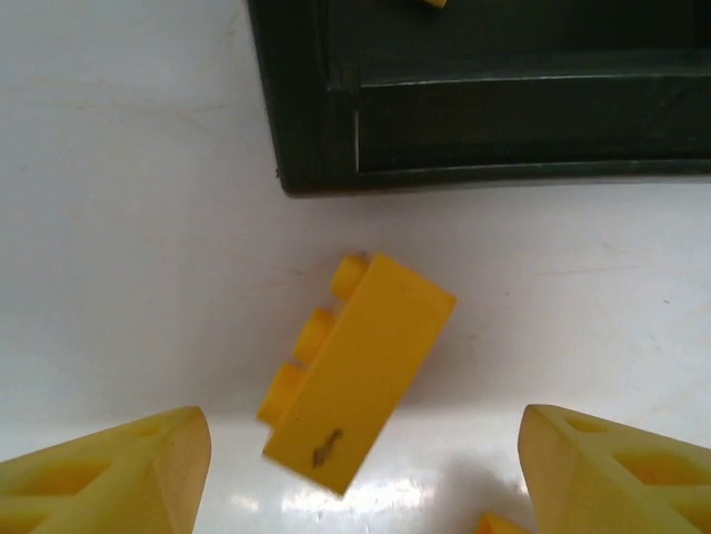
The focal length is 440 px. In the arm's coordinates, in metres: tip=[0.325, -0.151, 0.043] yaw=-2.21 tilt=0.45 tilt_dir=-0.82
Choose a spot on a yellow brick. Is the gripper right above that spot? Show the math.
Yellow brick: pixel (361, 373)
Where the gripper would land: (363, 429)
Offset right in the image ≈ -0.001 m
Offset up in the image ≈ 0.013 m
Image right, in the arm's axes = (cos(yaw), sin(yaw)) = (cos(-2.21), sin(-2.21)) = (-0.597, -0.803)
Image up, in the arm's axes = (-sin(yaw), cos(yaw)) = (0.803, -0.597)
Move = offset right × image right + offset up × image up = -0.001 × (-0.597, -0.803) + 0.013 × (0.803, -0.597) = (0.011, -0.007) m
New position = tip + move = (0.325, -0.151) + (0.011, -0.007) = (0.336, -0.158) m
Distance to move = √(0.011² + (-0.007)²) = 0.013 m
Lined up (within 0.02 m)? 0.013 < 0.02, so yes
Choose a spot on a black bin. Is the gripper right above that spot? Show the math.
Black bin: pixel (500, 100)
Where the gripper would land: (363, 429)
Offset right in the image ≈ 0.024 m
Offset up in the image ≈ 0.064 m
Image right, in the arm's axes = (cos(yaw), sin(yaw)) = (cos(-2.21), sin(-2.21)) = (-0.597, -0.803)
Image up, in the arm's axes = (-sin(yaw), cos(yaw)) = (0.803, -0.597)
Move = offset right × image right + offset up × image up = 0.024 × (-0.597, -0.803) + 0.064 × (0.803, -0.597) = (0.037, -0.057) m
New position = tip + move = (0.325, -0.151) + (0.037, -0.057) = (0.362, -0.208) m
Distance to move = √(0.037² + (-0.057)²) = 0.068 m
Lined up (within 0.02 m)? 0.068 ≥ 0.02, so no
